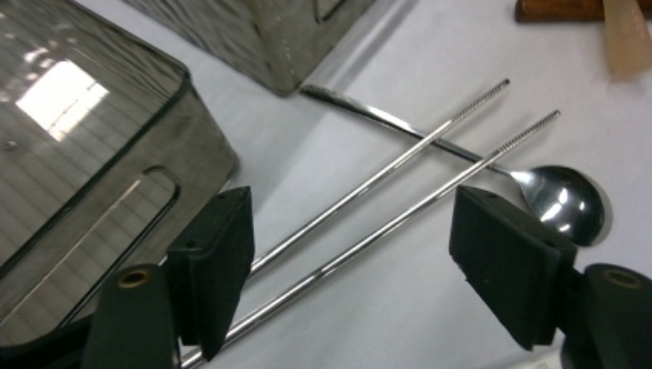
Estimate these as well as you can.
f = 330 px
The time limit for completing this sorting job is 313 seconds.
[request] dist the metal chopsticks near (x=415, y=209) to the worktop near (x=385, y=323)?
[reply] I'd say 6.0cm.
[request] Say which is more distant from the camera: the surface at (x=265, y=312) or the surface at (x=380, y=100).
[reply] The surface at (x=380, y=100) is the more distant one.
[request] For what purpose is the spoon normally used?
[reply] Scooping and eating food
[request] i need the depth for the worktop near (x=385, y=323)
[reply] Roughly 16.1cm from the viewpoint.
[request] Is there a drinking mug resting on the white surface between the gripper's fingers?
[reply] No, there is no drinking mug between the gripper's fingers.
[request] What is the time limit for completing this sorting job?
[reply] The time limit for this sorting job is 313 seconds.
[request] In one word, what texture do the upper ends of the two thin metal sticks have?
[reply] Ridged
[request] Can you tell how far the metal chopsticks near (x=415, y=209) is from the camera?
[reply] Estimated at 17.9cm.
